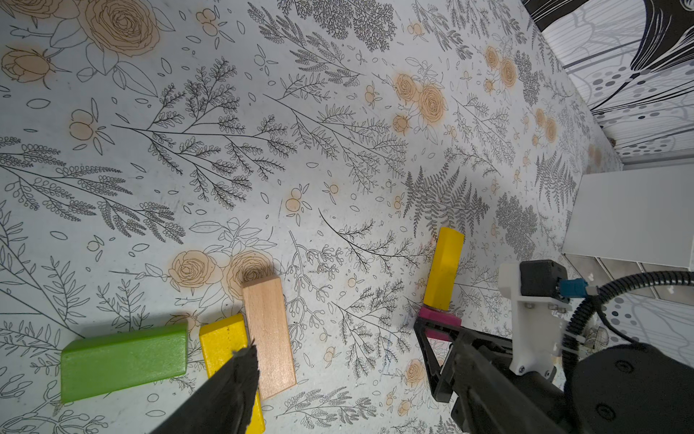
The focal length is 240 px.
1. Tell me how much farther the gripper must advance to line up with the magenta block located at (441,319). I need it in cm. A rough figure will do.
14 cm
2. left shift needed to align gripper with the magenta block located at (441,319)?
no
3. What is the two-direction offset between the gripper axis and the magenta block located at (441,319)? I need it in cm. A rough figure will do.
11 cm to the right, 14 cm down
